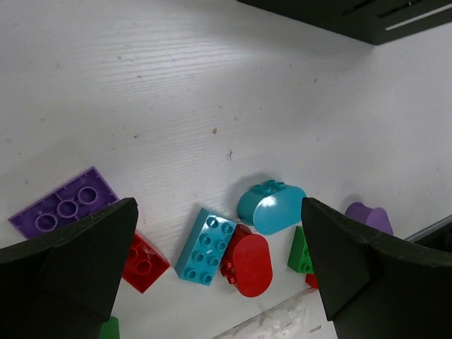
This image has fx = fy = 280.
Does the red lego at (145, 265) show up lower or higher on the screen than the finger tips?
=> Lower
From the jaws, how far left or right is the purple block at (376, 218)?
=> 18 cm right
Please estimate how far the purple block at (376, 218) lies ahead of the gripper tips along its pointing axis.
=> 8 cm
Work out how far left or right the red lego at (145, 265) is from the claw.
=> 6 cm left
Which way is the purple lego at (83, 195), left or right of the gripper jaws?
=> Left
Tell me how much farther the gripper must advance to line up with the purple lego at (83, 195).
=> 3 cm
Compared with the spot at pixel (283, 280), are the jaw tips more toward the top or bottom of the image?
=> Top
